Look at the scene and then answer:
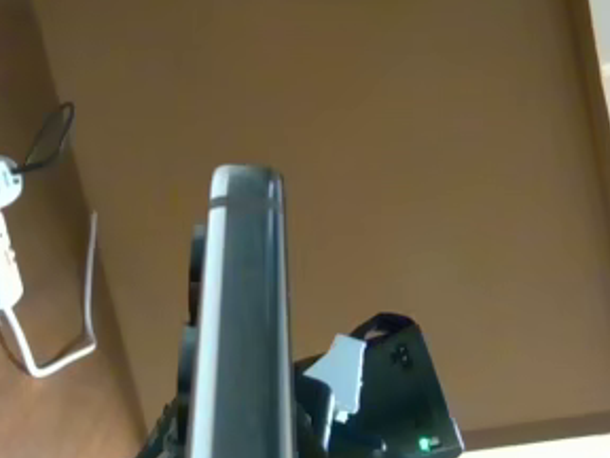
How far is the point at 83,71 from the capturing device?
1.01 metres

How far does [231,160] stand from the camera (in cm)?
102.5

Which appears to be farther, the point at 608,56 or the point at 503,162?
the point at 608,56

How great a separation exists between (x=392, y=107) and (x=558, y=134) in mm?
240

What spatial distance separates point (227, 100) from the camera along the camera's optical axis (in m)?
1.01

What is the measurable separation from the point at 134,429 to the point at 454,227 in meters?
0.57

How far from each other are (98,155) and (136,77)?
0.440 ft

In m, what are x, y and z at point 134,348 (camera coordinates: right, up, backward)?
(-0.272, -0.190, -1.087)

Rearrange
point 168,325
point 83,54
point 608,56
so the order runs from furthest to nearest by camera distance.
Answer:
point 608,56 > point 168,325 > point 83,54

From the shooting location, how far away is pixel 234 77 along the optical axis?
1003mm

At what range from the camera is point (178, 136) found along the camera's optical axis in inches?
40.18

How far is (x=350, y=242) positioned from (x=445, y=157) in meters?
0.19

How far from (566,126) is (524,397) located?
40.9 centimetres

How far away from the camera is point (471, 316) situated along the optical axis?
3.477ft

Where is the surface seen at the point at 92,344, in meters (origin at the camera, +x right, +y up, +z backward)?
(-0.296, -0.160, -0.942)

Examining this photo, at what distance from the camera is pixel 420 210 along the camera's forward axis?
1.03 meters

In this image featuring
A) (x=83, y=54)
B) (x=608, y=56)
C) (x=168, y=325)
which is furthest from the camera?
(x=608, y=56)

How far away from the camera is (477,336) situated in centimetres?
106.4

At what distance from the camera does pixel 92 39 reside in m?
1.00

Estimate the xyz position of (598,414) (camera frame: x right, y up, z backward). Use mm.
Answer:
(437, -276, -1083)

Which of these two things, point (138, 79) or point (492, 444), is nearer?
point (138, 79)

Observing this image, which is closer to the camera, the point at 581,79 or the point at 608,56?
the point at 581,79

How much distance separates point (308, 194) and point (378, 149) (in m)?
0.12
